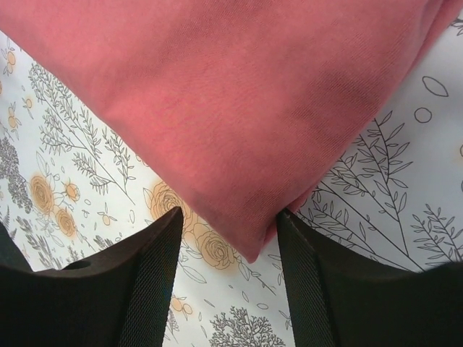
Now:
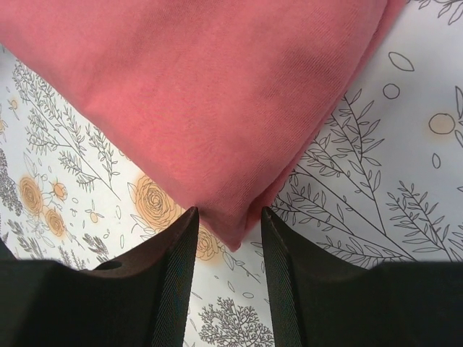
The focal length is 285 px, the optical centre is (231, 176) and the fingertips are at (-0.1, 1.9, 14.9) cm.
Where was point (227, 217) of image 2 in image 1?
[248, 230]
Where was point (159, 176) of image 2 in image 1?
[178, 184]
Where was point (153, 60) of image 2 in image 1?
[180, 70]
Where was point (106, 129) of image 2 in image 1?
[126, 135]
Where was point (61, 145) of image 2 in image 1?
[75, 147]
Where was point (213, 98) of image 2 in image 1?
[241, 113]
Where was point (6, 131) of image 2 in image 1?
[19, 129]
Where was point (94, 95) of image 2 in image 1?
[115, 101]
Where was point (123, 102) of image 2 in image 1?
[145, 110]
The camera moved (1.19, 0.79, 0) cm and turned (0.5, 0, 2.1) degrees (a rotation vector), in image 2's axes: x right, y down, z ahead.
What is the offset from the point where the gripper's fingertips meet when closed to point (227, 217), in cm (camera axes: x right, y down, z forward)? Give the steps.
Same point in image 1: (248, 230)
Lens distortion: small
Corrected for the turn = (248, 230) rotated by (-0.5, 0, -2.1) degrees = (250, 232)
Shift in x = 250 - 227 = 23 px
Pixels from centre = 250 - 231 = 19 px
Depth = (focal length * move right - pixels from centre * move ahead) / shift = (285 * 1.19 - 19 * 0) / 23 = (339.15 - 0) / 23 = 339.15 / 23 = 14.7 cm
Right of the camera = (x - centre x) * depth / focal length = (227 - 231) * 14.7 / 285 = -0.2 cm
Down from the camera = (y - centre y) * depth / focal length = (217 - 176) * 14.7 / 285 = 2.1 cm
From the fingertips = (right, down, depth) - fingertips = (-0.2, 2.1, 14.7) - (-0.1, 1.9, 14.9) = (-0.1, 0.2, -0.2) cm
Between the fingers? yes
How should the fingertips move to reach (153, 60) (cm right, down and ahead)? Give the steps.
Same point in image 1: (180, 70)
Lens distortion: small
Corrected for the turn = (180, 70) rotated by (-0.5, 0, -2.1) degrees = (176, 75)
Shift in x = 176 - 153 = 23 px
Pixels from centre = 176 - 231 = -55 px
Depth = (focal length * move right - pixels from centre * move ahead) / shift = (285 * 1.19 - (-55) * 0) / 23 = (339.15 - 0) / 23 = 339.15 / 23 = 14.7 cm
Right of the camera = (x - centre x) * depth / focal length = (153 - 231) * 14.7 / 285 = -4.0 cm
Down from the camera = (y - centre y) * depth / focal length = (60 - 176) * 14.7 / 285 = -6.0 cm
From the fingertips = (right, down, depth) - fingertips = (-4.0, -6.0, 14.7) - (-0.1, 1.9, 14.9) = (-3.9, -7.9, -0.2) cm
Between the fingers? no
